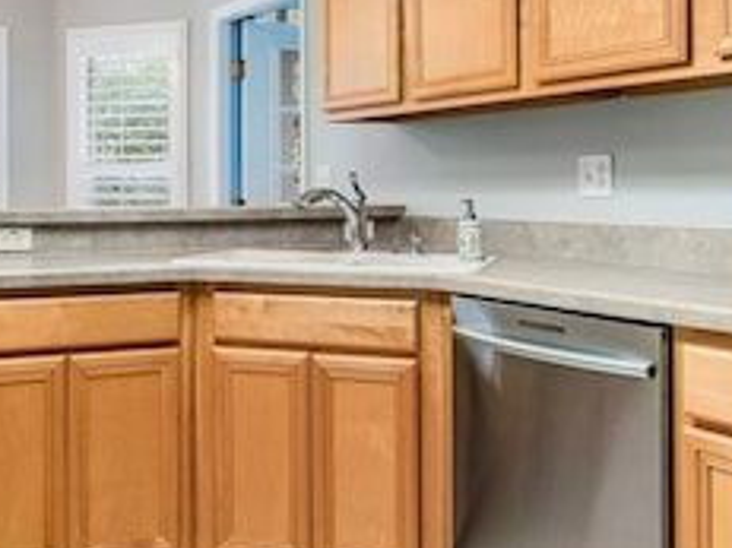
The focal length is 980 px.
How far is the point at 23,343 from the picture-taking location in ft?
8.04

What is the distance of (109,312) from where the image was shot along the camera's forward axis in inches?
101

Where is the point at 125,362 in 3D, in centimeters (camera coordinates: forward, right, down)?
(261, -66, 24)

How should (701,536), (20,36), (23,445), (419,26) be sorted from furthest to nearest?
(20,36)
(419,26)
(23,445)
(701,536)

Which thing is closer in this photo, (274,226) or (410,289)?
(410,289)

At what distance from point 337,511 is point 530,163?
1.25 meters

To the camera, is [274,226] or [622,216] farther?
[274,226]

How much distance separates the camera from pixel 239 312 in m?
2.68

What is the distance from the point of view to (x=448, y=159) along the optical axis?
354cm

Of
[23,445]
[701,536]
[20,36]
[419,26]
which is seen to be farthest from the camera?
[20,36]

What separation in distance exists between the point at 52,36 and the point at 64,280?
11.8 feet

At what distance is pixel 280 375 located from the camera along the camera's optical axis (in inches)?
105

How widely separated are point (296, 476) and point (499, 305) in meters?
0.76

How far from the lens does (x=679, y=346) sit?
1990 millimetres

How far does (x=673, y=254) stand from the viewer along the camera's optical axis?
2676 millimetres

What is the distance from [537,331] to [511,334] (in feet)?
0.24

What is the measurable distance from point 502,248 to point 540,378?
3.44ft

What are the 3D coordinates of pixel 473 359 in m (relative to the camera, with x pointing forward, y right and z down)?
(2.43, 0.24, 0.20)

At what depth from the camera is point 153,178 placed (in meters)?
5.51

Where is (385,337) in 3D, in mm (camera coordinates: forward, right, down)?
(2591, 35, 159)

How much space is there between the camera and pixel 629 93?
8.69 ft

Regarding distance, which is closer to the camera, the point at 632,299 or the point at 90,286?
the point at 632,299

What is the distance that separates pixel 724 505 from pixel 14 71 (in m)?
4.72
